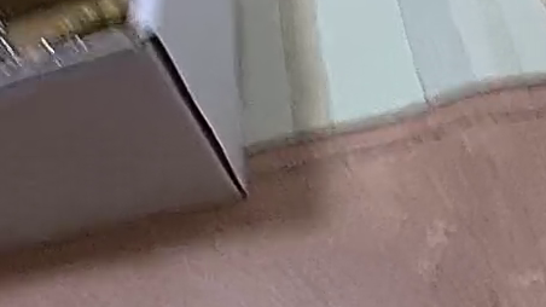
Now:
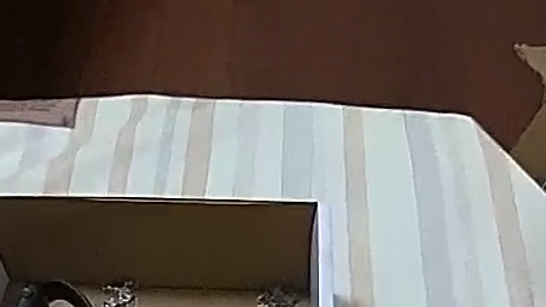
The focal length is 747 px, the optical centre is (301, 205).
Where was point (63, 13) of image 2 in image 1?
out of view
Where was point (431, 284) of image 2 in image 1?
out of view
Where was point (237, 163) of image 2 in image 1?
out of view
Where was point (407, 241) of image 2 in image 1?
out of view
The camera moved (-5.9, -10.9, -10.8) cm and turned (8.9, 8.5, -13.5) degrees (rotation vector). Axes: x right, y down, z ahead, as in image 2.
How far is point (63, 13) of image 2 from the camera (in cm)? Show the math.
In image 1: out of view, so can't triangulate
Depth by eye ≈ 131.8 cm
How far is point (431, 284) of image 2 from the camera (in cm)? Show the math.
In image 1: out of view, so can't triangulate
Depth by eye ≈ 39.0 cm
